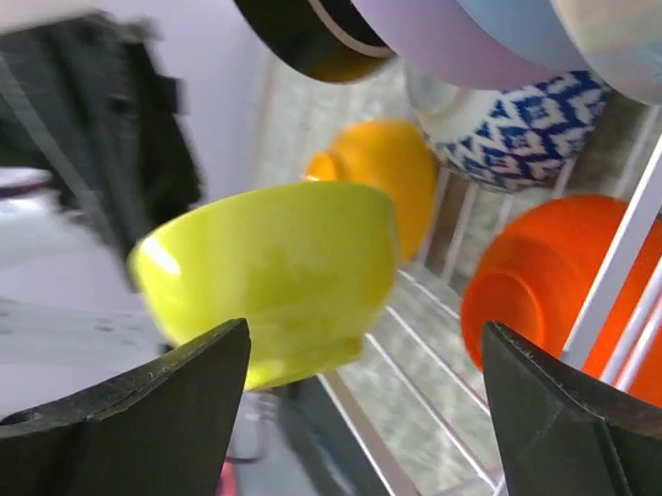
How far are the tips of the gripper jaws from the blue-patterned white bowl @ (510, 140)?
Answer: 12.9 centimeters.
